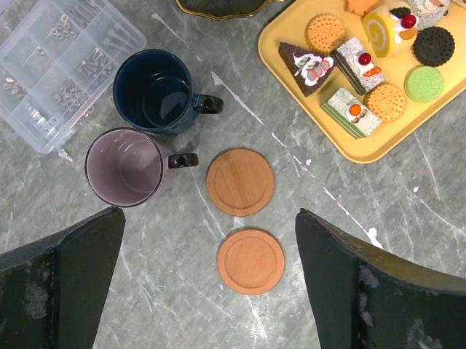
**Question:** If this photo were rotated a quarter turn anticlockwise, which part would the green macaron at (424, 85) end up in, top or bottom?
**Answer:** top

**Question:** Suppose two copies of the green macaron at (424, 85) slid sideways at the same speed in opposite directions. Which way, left or right, is the one that exits the photo last going?
**Answer:** left

